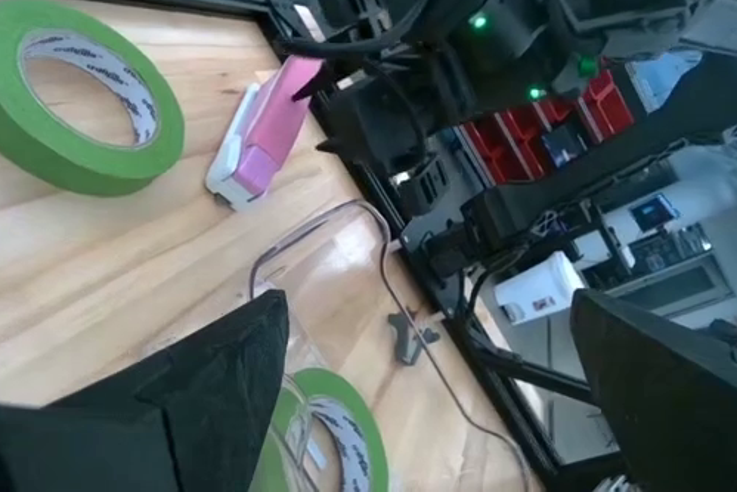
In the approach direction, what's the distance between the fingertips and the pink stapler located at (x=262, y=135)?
The pink stapler located at (x=262, y=135): 27.6 cm.
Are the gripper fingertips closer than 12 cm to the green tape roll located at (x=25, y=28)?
no
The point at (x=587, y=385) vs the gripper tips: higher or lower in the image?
In the image, the point at (x=587, y=385) appears lower than the gripper tips.
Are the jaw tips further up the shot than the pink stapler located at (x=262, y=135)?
No.
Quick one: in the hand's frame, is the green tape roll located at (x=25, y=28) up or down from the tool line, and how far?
The gripper should go 7.1 cm up.
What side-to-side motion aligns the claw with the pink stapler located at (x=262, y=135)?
Just about 11.2 cm left.
